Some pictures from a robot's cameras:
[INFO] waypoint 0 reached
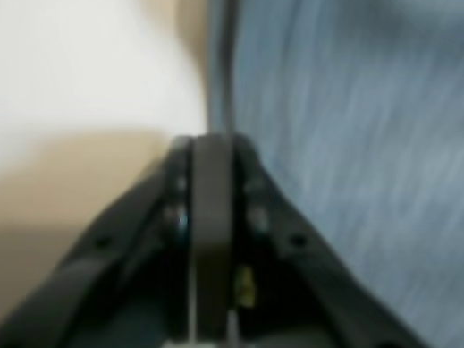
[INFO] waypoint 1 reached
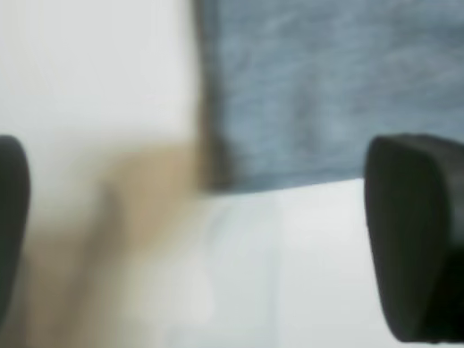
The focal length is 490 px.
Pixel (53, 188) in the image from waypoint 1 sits 16.0 centimetres from the camera.
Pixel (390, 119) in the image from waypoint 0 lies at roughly 13.7 centimetres from the camera.
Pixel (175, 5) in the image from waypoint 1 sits 15.8 centimetres from the camera.
